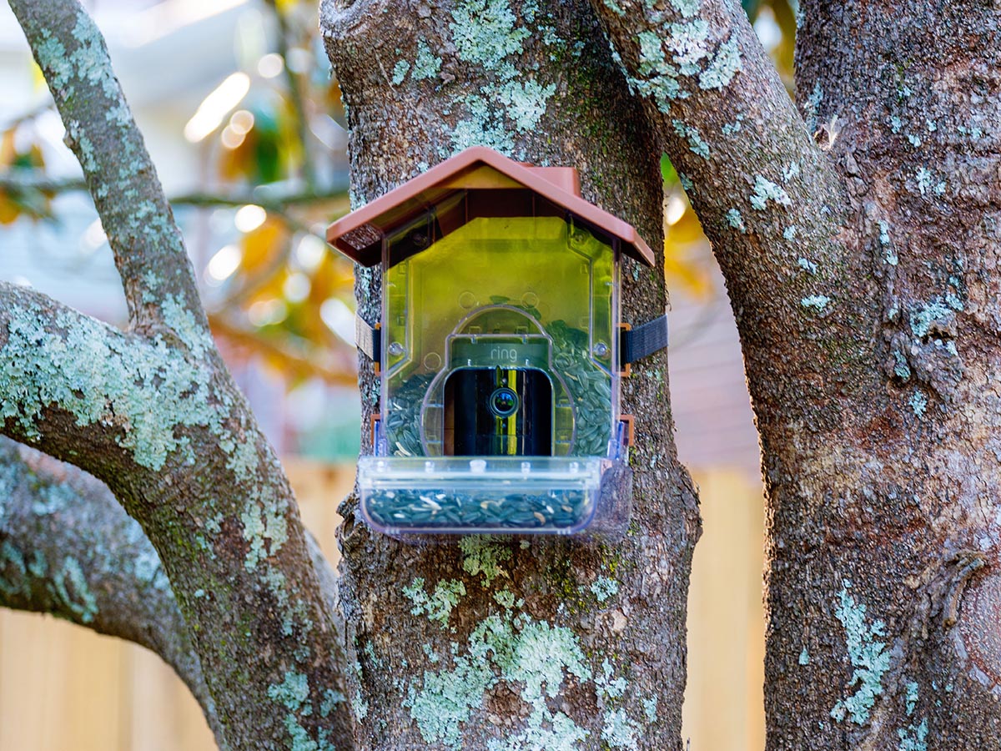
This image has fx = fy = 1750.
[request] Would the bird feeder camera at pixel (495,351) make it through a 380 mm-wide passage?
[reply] Yes.
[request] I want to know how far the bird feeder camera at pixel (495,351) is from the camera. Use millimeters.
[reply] 999 mm.
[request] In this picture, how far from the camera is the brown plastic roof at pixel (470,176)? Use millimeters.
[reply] 931 mm.
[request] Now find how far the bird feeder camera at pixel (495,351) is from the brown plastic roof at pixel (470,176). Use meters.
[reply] 0.116 m.
